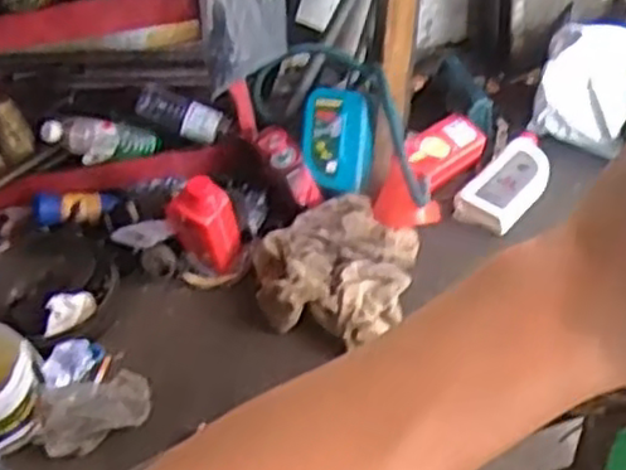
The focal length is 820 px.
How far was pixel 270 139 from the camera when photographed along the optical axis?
56.50 inches

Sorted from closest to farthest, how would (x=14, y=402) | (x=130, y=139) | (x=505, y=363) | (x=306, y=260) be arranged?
(x=505, y=363) < (x=14, y=402) < (x=306, y=260) < (x=130, y=139)

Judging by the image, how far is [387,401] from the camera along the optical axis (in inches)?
9.91

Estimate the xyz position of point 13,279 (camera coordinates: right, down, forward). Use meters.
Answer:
(-0.517, 0.081, 1.514)

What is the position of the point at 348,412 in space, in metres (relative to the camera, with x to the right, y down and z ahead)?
(0.012, 0.056, 0.254)

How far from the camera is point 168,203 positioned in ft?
4.753

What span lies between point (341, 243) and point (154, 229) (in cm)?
32.6

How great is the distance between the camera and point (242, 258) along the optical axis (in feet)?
4.916

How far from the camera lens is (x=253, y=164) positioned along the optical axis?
1.570 metres

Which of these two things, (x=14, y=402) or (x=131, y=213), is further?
(x=131, y=213)

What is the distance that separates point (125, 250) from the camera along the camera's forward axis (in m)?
1.576

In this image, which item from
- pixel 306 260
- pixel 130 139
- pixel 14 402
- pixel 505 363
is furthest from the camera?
pixel 130 139

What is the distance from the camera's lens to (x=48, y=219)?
5.100ft

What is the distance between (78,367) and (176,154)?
1.453 feet

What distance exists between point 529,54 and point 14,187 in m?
1.075

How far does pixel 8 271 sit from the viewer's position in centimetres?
152.1

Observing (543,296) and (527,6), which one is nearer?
(543,296)

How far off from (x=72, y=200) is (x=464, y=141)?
2.396ft

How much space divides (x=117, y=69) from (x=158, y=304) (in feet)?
1.707

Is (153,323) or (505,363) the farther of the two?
(153,323)

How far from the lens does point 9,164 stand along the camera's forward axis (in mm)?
1569

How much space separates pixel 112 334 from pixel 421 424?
1.248 m

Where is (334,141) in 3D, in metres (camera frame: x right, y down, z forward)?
(0.044, -0.167, 1.511)
